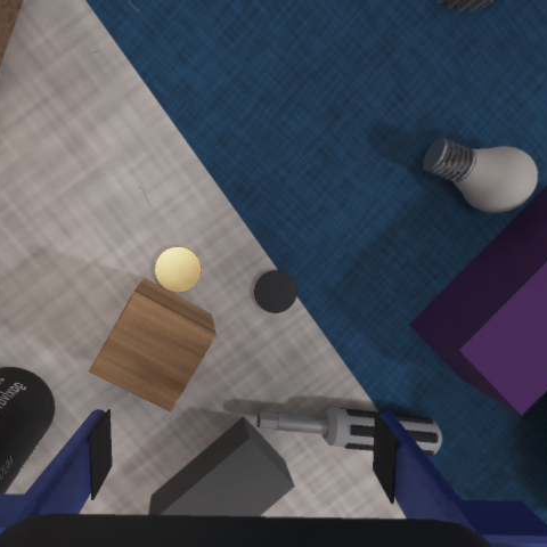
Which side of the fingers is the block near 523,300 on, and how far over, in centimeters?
right by 12.7 centimeters
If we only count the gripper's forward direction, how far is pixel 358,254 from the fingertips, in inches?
2.8 inches
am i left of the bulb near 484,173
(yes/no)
yes
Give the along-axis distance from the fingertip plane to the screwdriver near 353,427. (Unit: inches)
2.0 inches
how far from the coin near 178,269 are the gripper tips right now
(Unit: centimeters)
8.8 centimeters
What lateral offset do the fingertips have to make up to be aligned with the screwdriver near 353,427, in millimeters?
right by 57 millimeters
